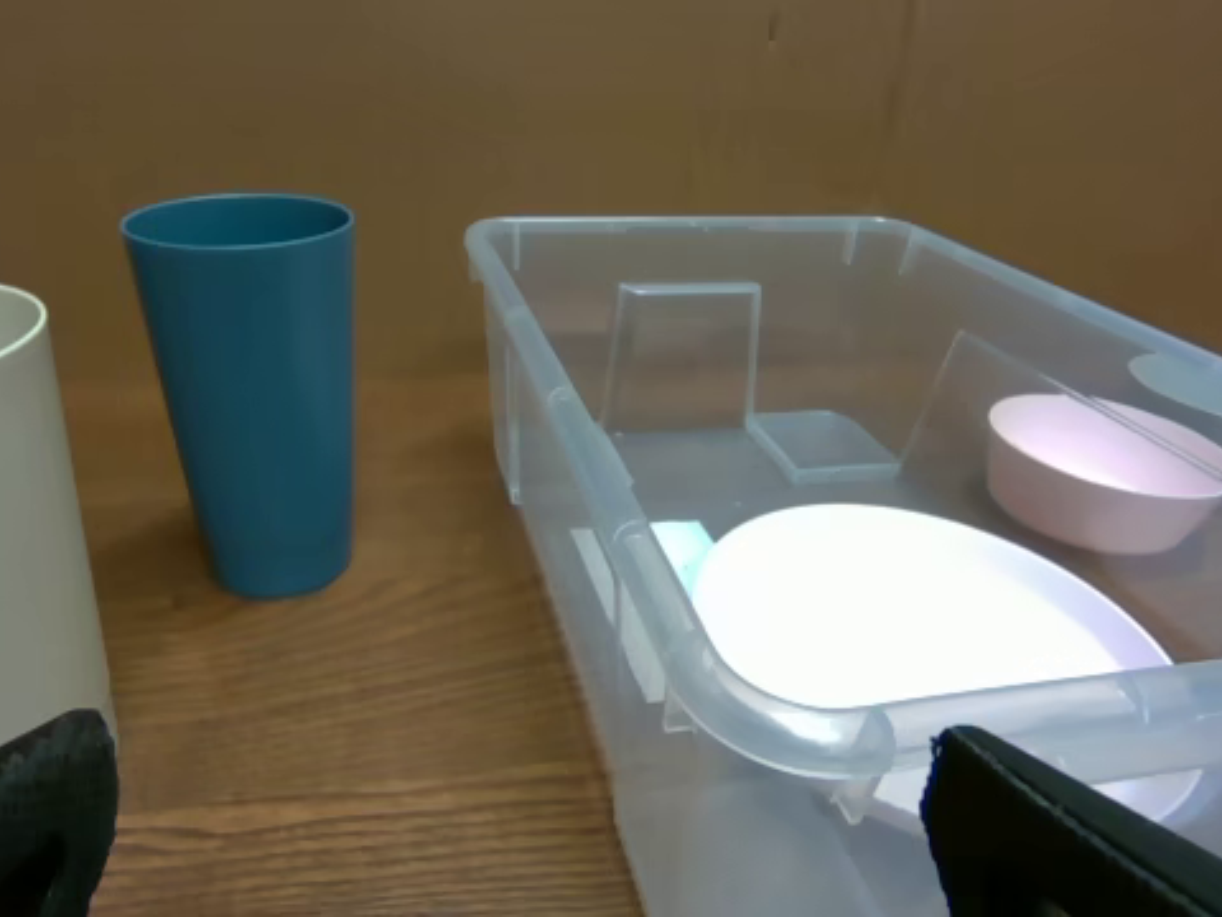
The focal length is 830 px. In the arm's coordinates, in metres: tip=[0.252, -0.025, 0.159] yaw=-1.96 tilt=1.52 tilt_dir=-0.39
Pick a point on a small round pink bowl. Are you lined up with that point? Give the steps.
Small round pink bowl: pixel (1093, 485)
Going straight down, the gripper lands: below the picture
Offset right in the picture ~ 0.261 m
Offset up in the picture ~ 0.252 m
Picture right, in the arm's axes = (cos(yaw), sin(yaw)) = (cos(-1.96), sin(-1.96)) = (-0.379, -0.925)
Picture up, in the arm's axes = (-sin(yaw), cos(yaw)) = (0.925, -0.379)
Move = offset right * picture right + offset up * picture up = 0.261 * (-0.379, -0.925) + 0.252 * (0.925, -0.379) = (0.134, -0.337) m
Target = tip + move = (0.252, -0.025) + (0.134, -0.337) = (0.386, -0.362) m
Length of the move = sqrt(0.134**2 + (-0.337)**2) = 0.363 m
Lined up (within 0.02 m)? 0.363 >= 0.02, so no
